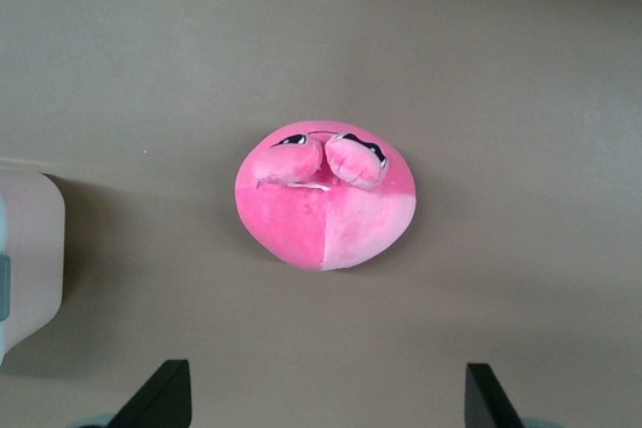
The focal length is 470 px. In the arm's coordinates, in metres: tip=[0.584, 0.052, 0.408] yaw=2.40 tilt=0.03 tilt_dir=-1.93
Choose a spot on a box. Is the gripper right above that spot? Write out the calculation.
Box: pixel (16, 264)
Spot straight below the gripper: (353, 241)
Gap right in the picture ≈ -0.329 m
Gap up in the picture ≈ -0.019 m
Picture right, in the arm's axes = (cos(yaw), sin(yaw)) = (cos(2.40), sin(2.40)) = (-0.737, 0.675)
Picture up, in the arm's axes = (-sin(yaw), cos(yaw)) = (-0.675, -0.737)
Move = gap right × picture right + gap up × picture up = -0.329 × (-0.737, 0.675) + (-0.019) × (-0.675, -0.737) = (0.255, -0.208) m
Goal = tip + move = (0.584, 0.052) + (0.255, -0.208) = (0.839, -0.156) m
Distance to move = √(0.255² + (-0.208)²) = 0.329 m
Lined up (within 0.02 m)? 0.329 ≥ 0.02, so no
